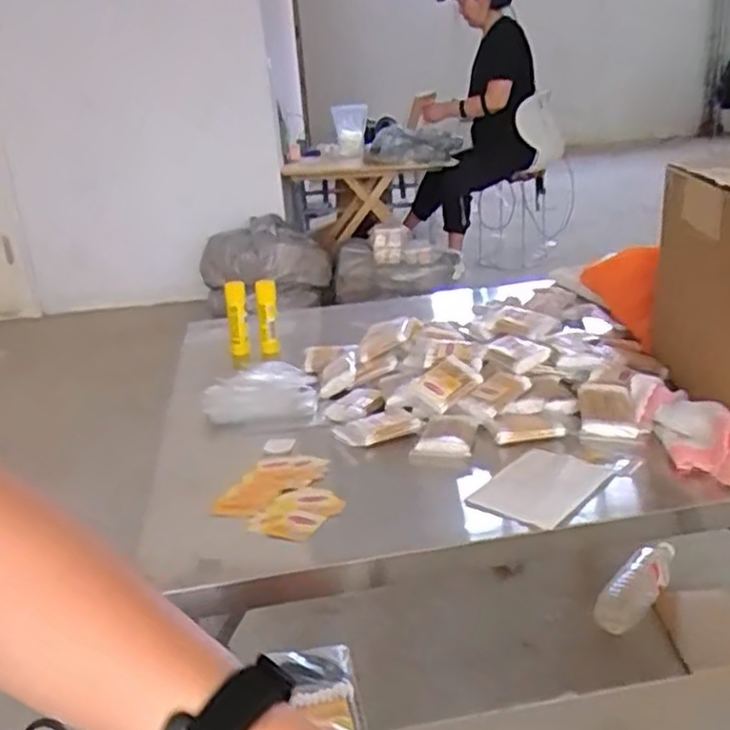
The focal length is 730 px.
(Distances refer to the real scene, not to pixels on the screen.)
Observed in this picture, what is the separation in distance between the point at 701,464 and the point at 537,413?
0.180 metres

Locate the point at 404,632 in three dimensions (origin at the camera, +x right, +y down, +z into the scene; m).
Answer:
(0.061, 0.410, 1.125)

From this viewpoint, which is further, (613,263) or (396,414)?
(613,263)

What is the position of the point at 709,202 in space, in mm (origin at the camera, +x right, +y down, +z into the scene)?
(422, -199, 898)

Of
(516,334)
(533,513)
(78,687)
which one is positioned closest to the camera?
(78,687)

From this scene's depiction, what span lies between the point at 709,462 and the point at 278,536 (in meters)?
0.417

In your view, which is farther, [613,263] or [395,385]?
[613,263]

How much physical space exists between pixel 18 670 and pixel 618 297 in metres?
1.054

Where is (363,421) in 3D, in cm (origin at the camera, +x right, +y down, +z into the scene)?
(-0.2, 6.7, 86.2)

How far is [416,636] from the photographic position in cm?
112.6

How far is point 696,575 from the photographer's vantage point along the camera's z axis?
4.175 feet

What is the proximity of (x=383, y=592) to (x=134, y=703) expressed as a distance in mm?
892

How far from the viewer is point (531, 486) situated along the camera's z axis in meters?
0.708

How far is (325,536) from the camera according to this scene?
0.657 m

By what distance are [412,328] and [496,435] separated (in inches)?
10.82

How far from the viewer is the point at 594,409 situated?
33.52 inches

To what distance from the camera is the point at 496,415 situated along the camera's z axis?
2.740 feet

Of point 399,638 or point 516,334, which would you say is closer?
point 516,334

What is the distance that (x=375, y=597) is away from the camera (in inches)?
45.20

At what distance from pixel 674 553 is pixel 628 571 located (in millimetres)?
93

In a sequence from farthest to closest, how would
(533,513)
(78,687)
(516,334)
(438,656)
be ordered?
(438,656), (516,334), (533,513), (78,687)

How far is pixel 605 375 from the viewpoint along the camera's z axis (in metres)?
0.871

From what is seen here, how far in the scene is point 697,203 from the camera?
0.917m
